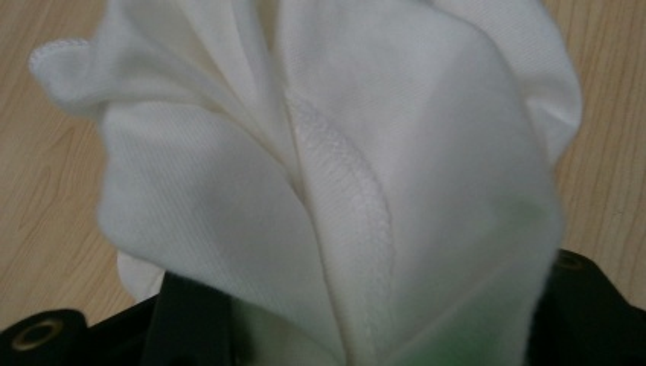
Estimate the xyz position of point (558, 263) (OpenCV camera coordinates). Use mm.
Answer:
(49, 16, 68)

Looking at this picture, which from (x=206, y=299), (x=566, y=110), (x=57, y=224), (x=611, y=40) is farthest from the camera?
(x=57, y=224)

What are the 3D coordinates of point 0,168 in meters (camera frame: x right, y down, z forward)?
(-0.191, -0.009, 0.195)

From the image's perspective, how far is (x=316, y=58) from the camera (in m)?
0.12

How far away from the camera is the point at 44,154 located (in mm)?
188

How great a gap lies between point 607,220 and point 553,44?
0.06 m

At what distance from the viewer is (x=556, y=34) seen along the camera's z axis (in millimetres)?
98

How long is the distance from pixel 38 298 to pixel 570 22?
0.876 ft

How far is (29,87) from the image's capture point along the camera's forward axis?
0.679 ft

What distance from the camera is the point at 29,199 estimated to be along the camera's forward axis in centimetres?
18.3

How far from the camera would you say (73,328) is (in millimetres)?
55

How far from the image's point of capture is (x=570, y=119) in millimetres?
98

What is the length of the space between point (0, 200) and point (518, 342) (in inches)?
10.10

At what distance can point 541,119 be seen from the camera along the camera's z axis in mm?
94

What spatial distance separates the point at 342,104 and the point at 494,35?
5.2 cm

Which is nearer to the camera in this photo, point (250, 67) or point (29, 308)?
point (250, 67)

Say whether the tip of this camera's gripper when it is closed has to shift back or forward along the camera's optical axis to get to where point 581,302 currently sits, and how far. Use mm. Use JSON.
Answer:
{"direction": "back", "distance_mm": 56}

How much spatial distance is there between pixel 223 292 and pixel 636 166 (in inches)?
5.23

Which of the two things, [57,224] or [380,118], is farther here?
[57,224]

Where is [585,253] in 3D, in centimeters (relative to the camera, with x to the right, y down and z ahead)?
(8.5, 2.3, 10.6)

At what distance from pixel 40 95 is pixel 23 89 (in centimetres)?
1.7

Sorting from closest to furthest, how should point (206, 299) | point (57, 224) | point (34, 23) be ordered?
point (206, 299) < point (57, 224) < point (34, 23)

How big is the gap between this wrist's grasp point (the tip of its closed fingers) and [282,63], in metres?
0.06

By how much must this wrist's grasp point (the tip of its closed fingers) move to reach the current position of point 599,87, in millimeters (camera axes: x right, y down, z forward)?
(88, -41, 3)

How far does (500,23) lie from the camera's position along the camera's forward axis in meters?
0.10

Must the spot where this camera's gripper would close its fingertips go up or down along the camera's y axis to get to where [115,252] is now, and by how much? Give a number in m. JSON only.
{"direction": "down", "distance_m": 0.026}

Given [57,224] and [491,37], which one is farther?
[57,224]
